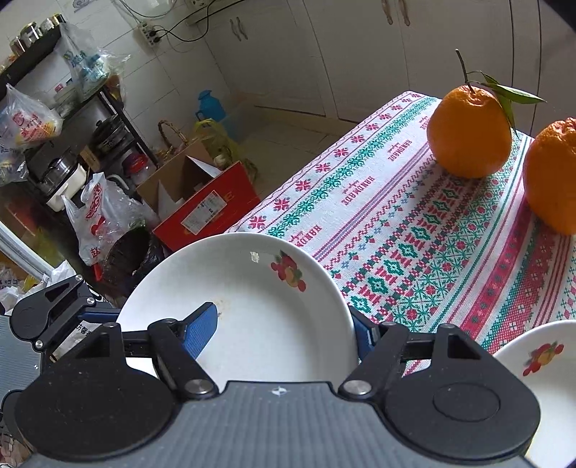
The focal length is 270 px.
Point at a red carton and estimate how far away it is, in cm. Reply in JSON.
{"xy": [201, 205], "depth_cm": 70.6}
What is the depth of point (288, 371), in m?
0.134
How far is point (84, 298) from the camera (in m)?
0.180
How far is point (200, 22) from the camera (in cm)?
110.6
